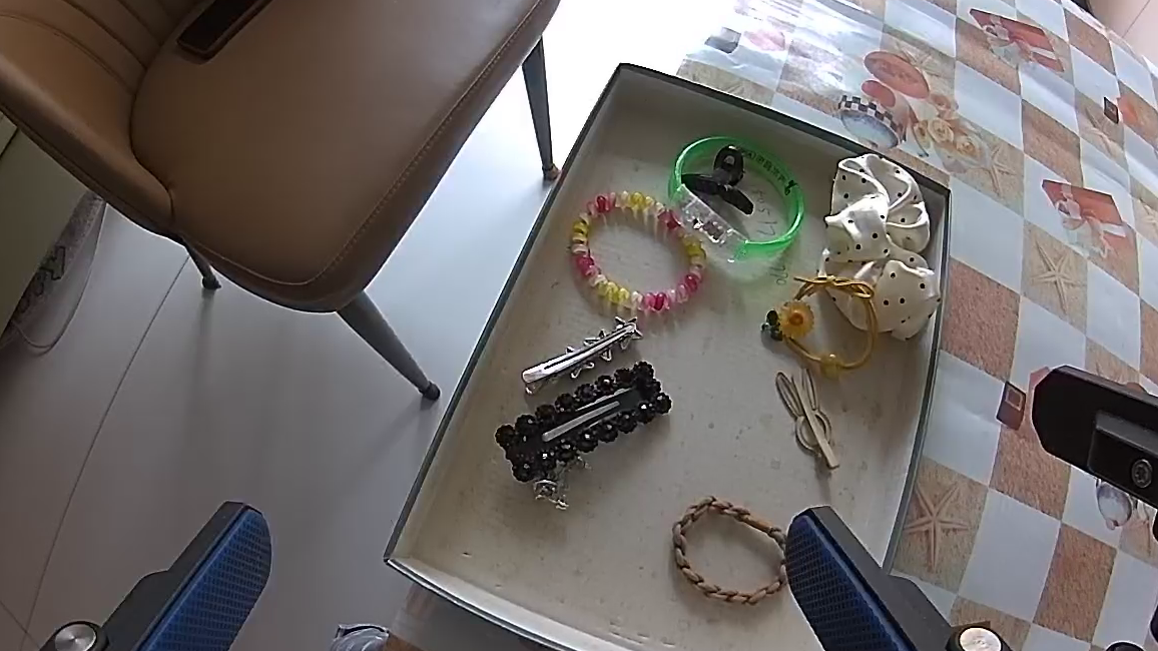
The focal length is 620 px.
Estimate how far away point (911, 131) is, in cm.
34.4
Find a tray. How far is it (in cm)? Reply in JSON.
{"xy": [587, 580], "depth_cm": 26.6}
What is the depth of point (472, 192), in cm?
101.5
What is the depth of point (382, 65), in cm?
54.7
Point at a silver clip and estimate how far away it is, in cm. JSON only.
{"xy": [581, 358], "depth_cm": 29.4}
